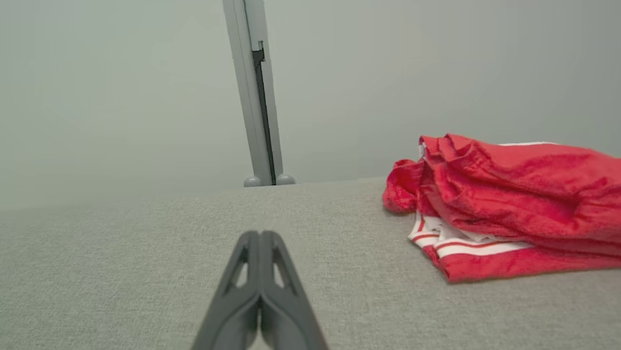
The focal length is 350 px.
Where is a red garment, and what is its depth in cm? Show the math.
Position in the image: (564, 202)
Edge pixels: (541, 144), (548, 270)
Size in pixels = sqrt((548 - 541)^2 + (270 - 144)^2) = 126 px
True size: about 9.9 cm
Distance = focal length * true size / size in pixels = 350 * 9.9 / 126 = 27.5 cm
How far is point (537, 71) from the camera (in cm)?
58.8
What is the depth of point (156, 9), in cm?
61.1
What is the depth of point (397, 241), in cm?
31.2
